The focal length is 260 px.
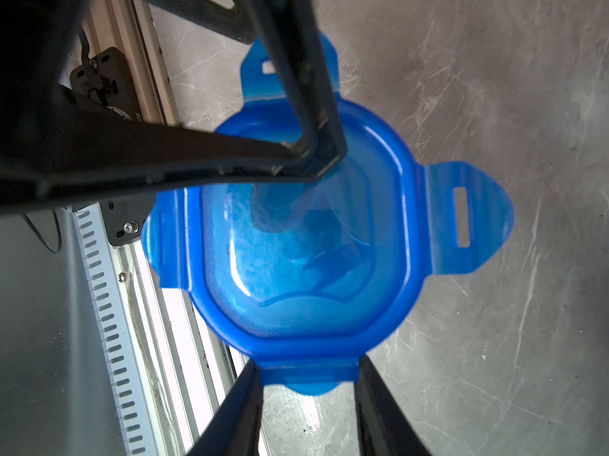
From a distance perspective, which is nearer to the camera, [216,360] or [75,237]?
[216,360]

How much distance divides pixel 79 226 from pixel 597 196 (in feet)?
1.602

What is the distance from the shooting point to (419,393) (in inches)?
8.42

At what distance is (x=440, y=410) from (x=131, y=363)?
0.982ft

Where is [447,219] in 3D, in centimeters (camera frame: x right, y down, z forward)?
(4.4, -0.3, 7.8)

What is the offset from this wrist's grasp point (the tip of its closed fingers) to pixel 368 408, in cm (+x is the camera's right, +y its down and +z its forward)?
(1.7, 0.1, -2.1)

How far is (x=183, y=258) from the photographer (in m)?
0.084

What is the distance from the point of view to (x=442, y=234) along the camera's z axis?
7.9cm

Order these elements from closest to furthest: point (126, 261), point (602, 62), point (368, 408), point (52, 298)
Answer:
point (368, 408), point (602, 62), point (126, 261), point (52, 298)

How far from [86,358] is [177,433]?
129mm

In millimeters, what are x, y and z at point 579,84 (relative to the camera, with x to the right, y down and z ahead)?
(215, -105, 194)

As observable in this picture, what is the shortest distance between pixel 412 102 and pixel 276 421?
0.295m

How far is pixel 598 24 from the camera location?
19.2 cm

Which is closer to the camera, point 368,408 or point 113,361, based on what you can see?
point 368,408

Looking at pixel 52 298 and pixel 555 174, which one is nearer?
pixel 555 174

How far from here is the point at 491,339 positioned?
203 millimetres

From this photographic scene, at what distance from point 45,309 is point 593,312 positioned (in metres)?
0.529

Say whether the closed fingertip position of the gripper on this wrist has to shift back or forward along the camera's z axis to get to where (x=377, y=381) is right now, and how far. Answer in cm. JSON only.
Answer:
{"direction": "back", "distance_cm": 1.7}

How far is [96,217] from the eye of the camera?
0.288m

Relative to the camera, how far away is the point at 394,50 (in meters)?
0.224

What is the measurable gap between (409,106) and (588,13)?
14.6 cm

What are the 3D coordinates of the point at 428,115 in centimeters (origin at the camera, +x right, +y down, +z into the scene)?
(10.7, -9.1, 21.7)

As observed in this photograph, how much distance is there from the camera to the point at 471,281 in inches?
8.15

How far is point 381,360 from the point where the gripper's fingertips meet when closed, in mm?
151

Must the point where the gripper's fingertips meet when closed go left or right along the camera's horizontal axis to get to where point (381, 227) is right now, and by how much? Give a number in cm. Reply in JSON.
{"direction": "right", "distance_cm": 2.2}

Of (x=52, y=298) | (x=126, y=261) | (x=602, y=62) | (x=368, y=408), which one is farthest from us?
(x=52, y=298)

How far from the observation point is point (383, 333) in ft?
0.267
